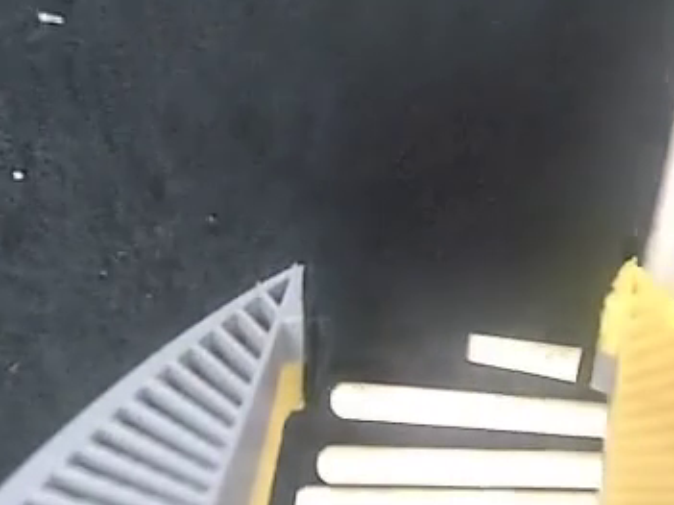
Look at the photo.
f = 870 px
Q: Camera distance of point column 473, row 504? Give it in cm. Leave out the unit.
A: 15.3
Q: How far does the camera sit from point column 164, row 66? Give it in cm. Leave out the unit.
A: 13.3
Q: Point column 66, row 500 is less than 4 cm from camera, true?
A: no
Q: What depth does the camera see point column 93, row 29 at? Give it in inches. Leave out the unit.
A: 5.2
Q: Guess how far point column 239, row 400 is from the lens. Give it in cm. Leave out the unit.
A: 10.2
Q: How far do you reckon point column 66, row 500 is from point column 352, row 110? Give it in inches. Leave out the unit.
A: 2.8
